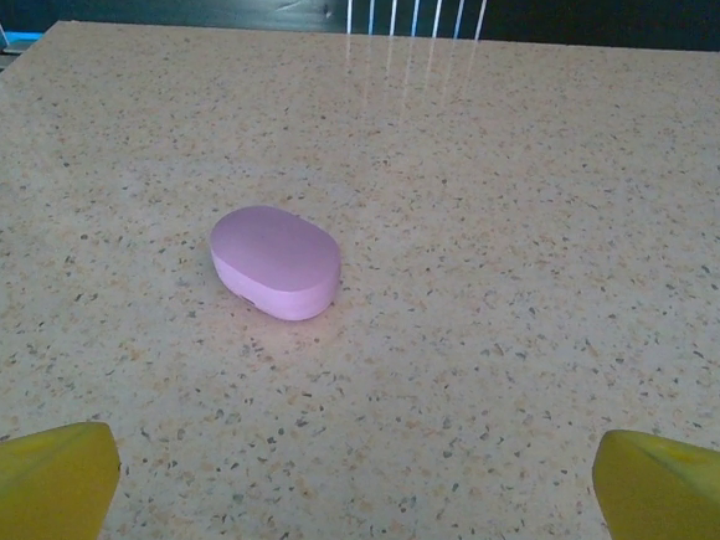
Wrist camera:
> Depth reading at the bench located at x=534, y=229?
256 millimeters
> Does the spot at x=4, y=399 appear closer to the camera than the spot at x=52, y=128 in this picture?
yes
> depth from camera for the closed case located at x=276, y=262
197 millimeters
